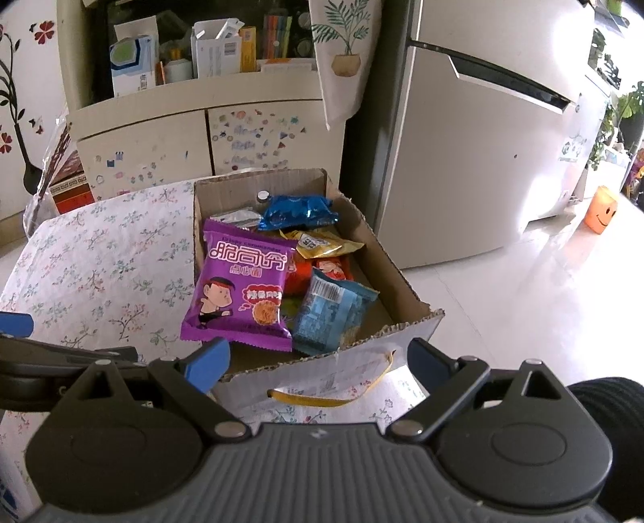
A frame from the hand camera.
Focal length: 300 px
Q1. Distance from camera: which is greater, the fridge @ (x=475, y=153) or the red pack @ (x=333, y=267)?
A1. The fridge.

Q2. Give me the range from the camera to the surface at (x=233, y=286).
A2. 25 cm.

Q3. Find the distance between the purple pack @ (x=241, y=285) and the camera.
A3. 25 cm.

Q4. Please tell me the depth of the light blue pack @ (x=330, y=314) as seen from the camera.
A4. 28 cm.

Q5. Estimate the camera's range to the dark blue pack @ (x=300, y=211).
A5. 35 cm.

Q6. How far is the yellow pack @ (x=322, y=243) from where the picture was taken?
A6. 34 cm.

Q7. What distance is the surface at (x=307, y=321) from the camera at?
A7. 27 cm.

